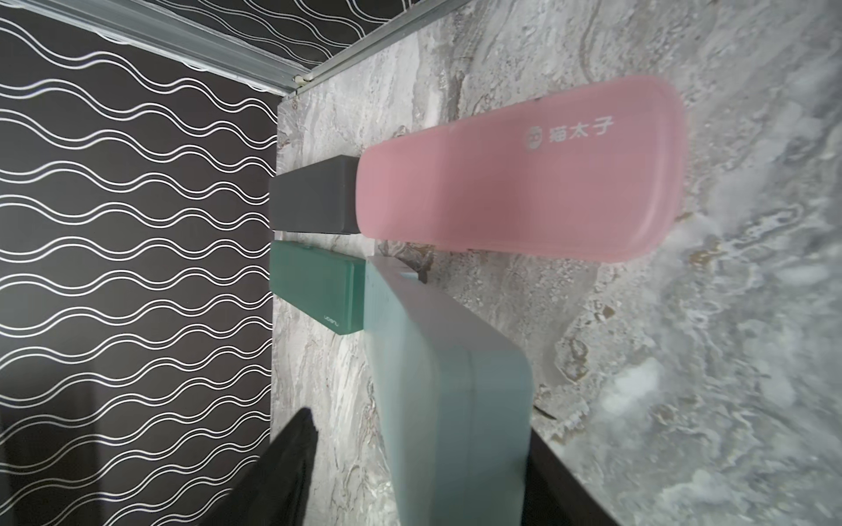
In this image, is the pink pencil case at (524,181) narrower than 12 cm? Answer: Yes
Calculate the distance from the pink pencil case at (524,181) to the pale blue pencil case at (447,387). (in cm) Answer: 12.3 cm
What's the biggest dimension of the pink pencil case at (524,181)? (in cm) Answer: 21.3 cm
Which has the larger depth value, the pale blue pencil case at (447,387) or the pink pencil case at (524,181)? Answer: The pink pencil case
